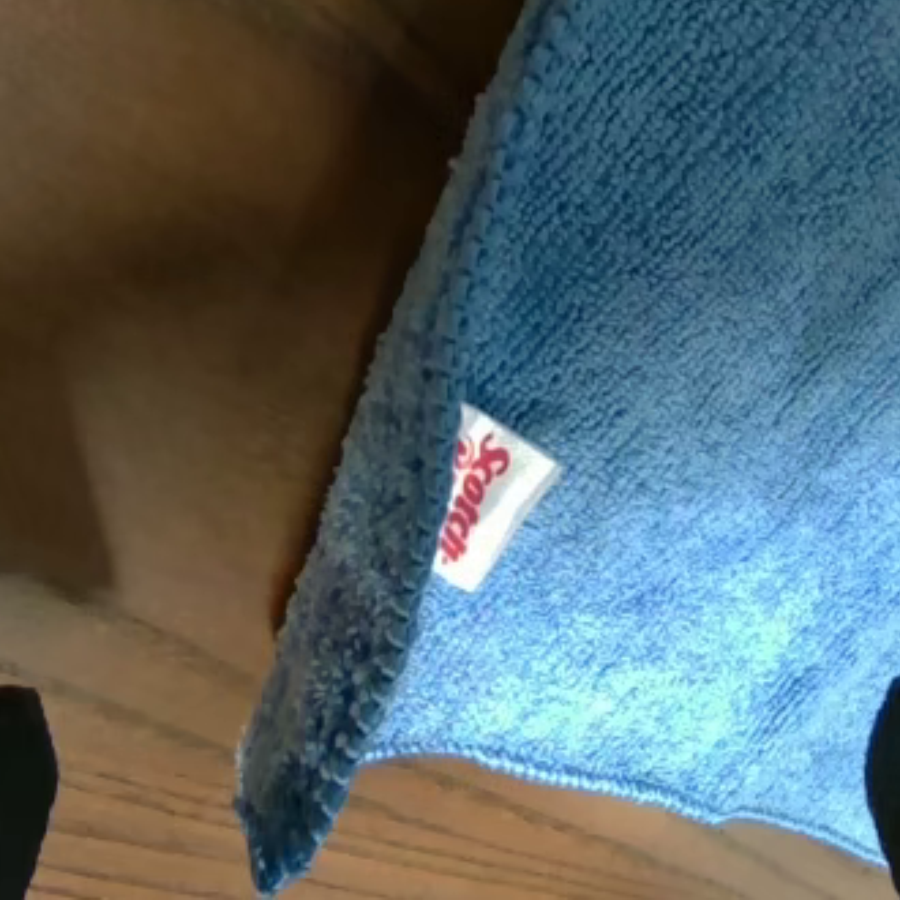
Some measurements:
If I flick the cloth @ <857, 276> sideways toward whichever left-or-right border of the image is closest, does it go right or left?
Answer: right
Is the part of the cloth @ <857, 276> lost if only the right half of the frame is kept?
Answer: no
